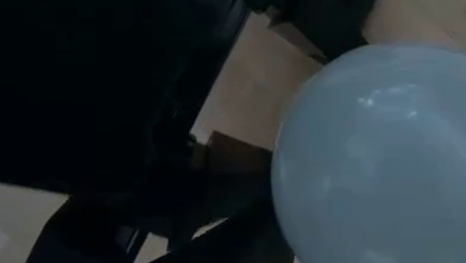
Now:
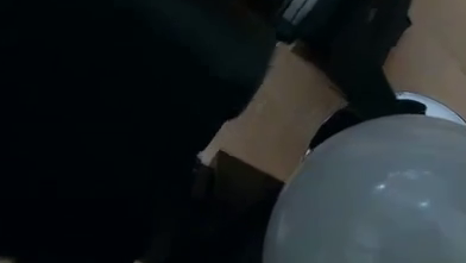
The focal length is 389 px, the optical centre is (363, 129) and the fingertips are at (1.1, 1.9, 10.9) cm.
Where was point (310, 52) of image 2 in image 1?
[285, 16]
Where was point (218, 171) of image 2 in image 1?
[213, 150]
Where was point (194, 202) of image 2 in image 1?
[190, 172]
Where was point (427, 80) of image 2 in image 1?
[406, 39]
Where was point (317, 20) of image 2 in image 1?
out of view
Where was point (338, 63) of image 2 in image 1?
[313, 23]
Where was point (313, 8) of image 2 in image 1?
out of view
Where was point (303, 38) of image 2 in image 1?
[276, 5]
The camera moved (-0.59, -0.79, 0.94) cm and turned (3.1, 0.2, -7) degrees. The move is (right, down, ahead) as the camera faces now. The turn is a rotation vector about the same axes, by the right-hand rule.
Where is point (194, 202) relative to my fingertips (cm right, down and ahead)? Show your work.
In image 1: (190, 172)
Lens distortion: small
With the camera's turn undone = (190, 172) rotated by (-3.1, -0.2, 7) degrees = (182, 172)
Parallax in y = 172 − 202 = -30 px
Pixels from centre = 172 − 129 = 43 px
Depth = (focal length × move down − pixels from centre × move ahead) / parallax = (389 × (-0.79) − 43 × 0.94) / (-30) = (-307.31 − 40.42) / (-30) = -347.73 / (-30) = 11.6 cm
Right of the camera = (x − centre x) × depth / focal length = (194 − 363) × 11.6 / 389 = -5.0 cm
Down from the camera = (y − centre y) × depth / focal length = (202 − 129) × 11.6 / 389 = 2.2 cm
From the fingertips = (right, down, depth) − fingertips = (-5.0, 2.2, 11.6) − (1.1, 1.9, 10.9) = (-6.1, 0.3, 0.7) cm
Between the fingers? no
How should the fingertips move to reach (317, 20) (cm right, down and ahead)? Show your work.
In image 1: out of view, so can't triangulate
Depth by eye ≈ 12.5 cm
Right of the camera = (x − centre x) × depth / focal length = (317 − 363) × 12.5 / 389 = -1.5 cm
Down from the camera = (y − centre y) × depth / focal length = (20 − 129) × 12.5 / 389 = -3.5 cm
From the fingertips = (right, down, depth) − fingertips = (-1.5, -3.5, 12.5) − (1.1, 1.9, 10.9) = (-2.6, -5.4, 1.6) cm
Between the fingers? no
